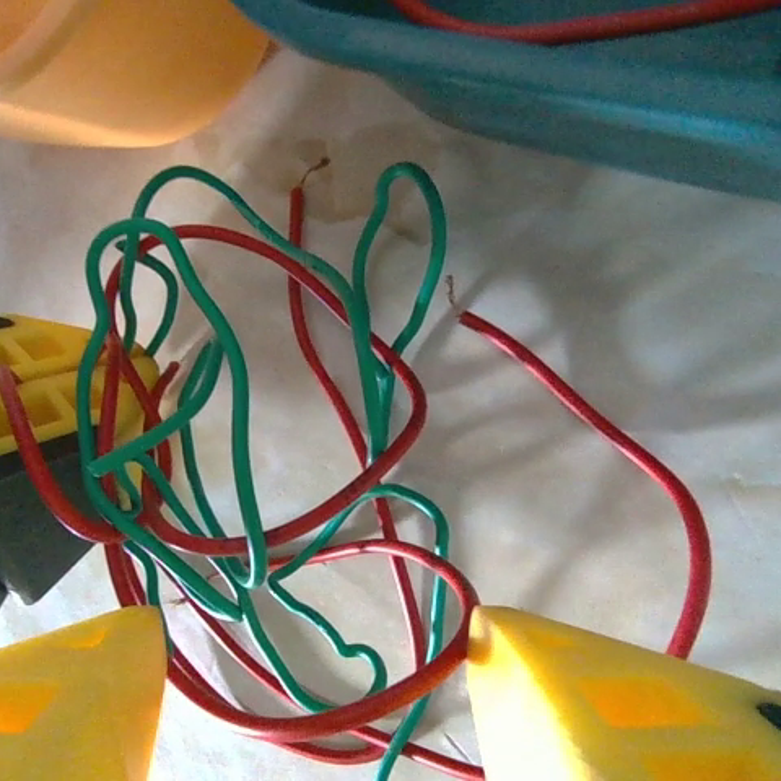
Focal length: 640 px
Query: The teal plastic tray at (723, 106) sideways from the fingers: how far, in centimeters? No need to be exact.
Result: right: 4 cm
